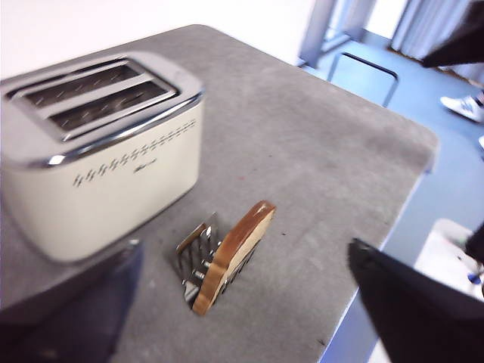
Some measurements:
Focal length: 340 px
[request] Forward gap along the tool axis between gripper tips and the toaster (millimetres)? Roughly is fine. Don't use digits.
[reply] two hundred thirty-three millimetres
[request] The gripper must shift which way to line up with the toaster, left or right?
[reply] left
